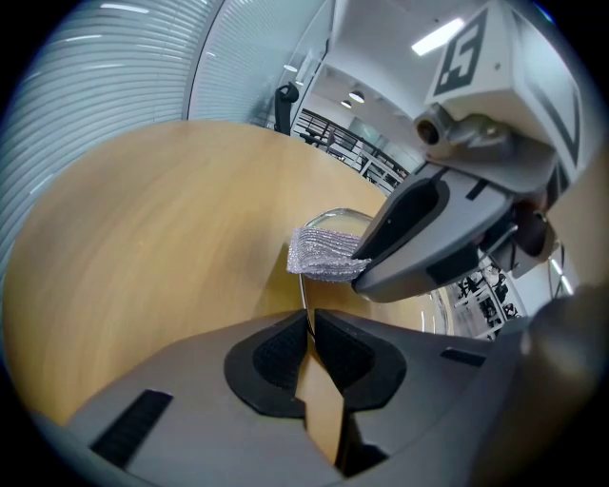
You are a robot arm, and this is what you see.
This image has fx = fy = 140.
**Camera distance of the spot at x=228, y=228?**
The spot at x=228, y=228 sits about 0.141m away.

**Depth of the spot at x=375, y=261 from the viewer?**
Approximately 0.085m.

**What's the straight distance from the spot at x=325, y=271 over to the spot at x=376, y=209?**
About 0.350m apart.

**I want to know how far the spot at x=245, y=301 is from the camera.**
Close to 0.104m.

